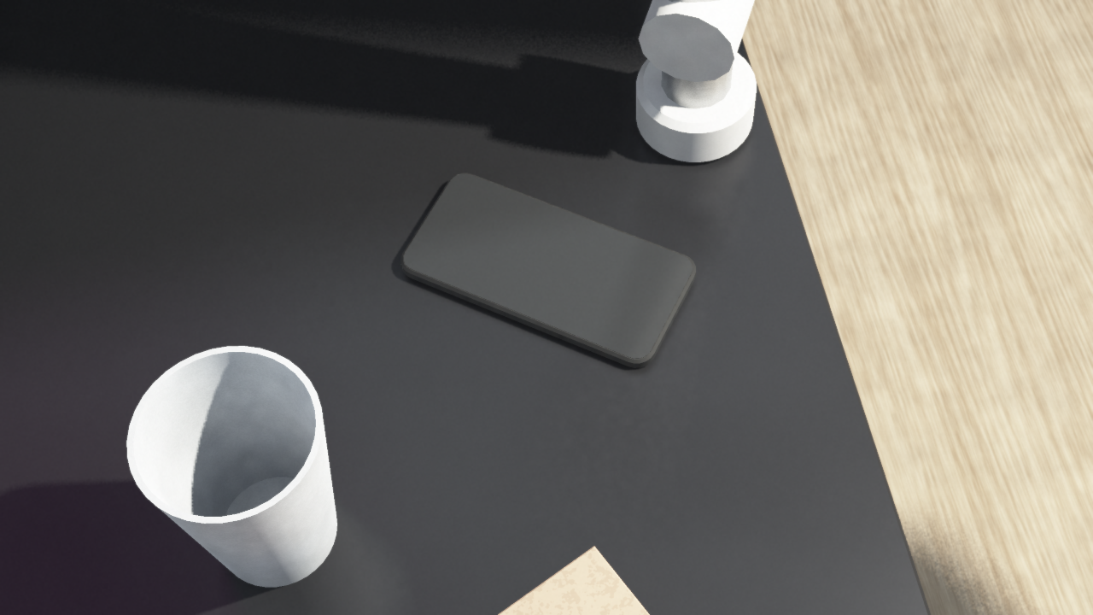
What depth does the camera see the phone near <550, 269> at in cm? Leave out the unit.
81.3
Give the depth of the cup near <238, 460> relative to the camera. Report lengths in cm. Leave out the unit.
74.0
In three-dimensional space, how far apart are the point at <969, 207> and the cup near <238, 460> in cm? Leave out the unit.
116.7
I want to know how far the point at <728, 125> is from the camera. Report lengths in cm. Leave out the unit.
82.8
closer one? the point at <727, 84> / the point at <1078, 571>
point at <727, 84>
